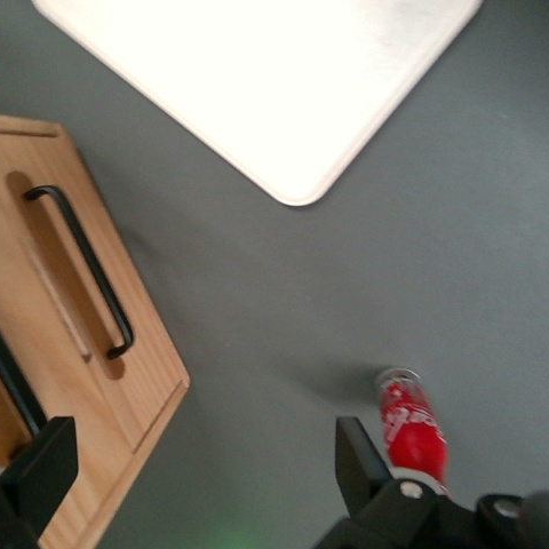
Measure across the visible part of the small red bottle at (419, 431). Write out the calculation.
Actual span ≈ 5.1 cm
Edge pixels: (383, 437), (439, 428)
Span in the image = sqrt((439 - 383)^2 + (437 - 428)^2) = 57 px
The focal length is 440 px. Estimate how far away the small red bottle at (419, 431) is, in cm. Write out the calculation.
Distance = focal length * actual span / span in the image = 440 * 5.1 / 57 = 39.4 cm
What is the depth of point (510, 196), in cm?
42.8
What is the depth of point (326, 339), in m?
0.507
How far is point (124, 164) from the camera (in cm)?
50.0
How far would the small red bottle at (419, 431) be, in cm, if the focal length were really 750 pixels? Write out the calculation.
Distance = focal length * actual span / span in the image = 750 * 5.1 / 57 = 67.1 cm
